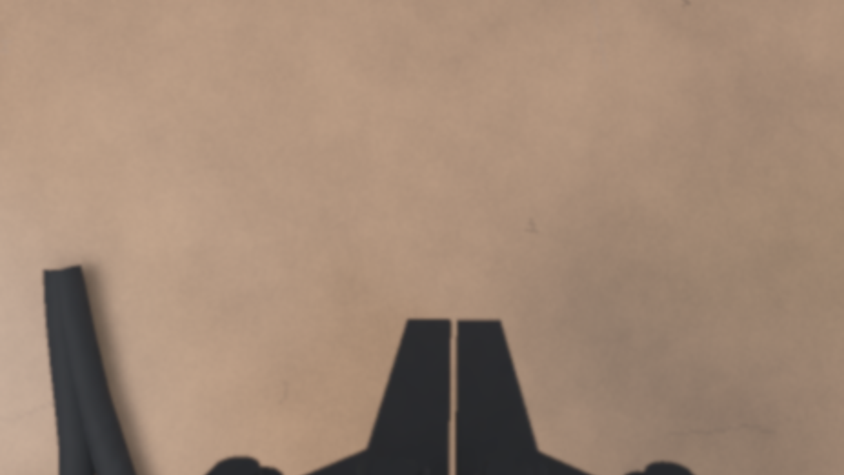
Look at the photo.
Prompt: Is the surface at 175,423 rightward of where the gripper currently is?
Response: No.

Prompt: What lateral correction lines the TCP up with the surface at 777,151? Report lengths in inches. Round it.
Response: Right by 3 in.

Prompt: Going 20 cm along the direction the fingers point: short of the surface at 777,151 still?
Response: No.

